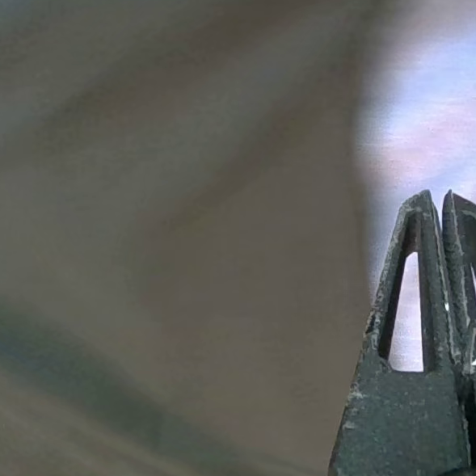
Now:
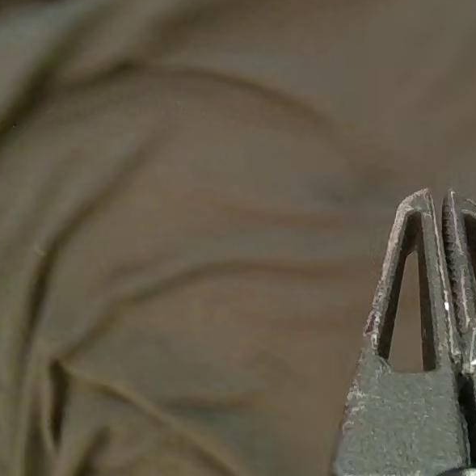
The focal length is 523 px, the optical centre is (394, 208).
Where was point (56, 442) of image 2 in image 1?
out of view
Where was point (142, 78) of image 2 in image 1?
out of view
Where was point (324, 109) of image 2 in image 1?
out of view
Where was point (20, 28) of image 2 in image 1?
out of view
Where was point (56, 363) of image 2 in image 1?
out of view
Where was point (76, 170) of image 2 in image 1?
out of view
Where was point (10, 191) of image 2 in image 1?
out of view
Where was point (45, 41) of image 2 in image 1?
out of view
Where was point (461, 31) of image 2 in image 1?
out of view
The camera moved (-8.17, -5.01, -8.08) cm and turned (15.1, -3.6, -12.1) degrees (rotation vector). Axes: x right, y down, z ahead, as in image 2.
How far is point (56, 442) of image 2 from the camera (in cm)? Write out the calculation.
Match in image 1: out of view, so can't triangulate
Estimated depth: about 36.7 cm
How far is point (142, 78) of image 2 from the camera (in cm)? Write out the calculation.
Match in image 1: out of view, so can't triangulate
Estimated depth: about 31.1 cm
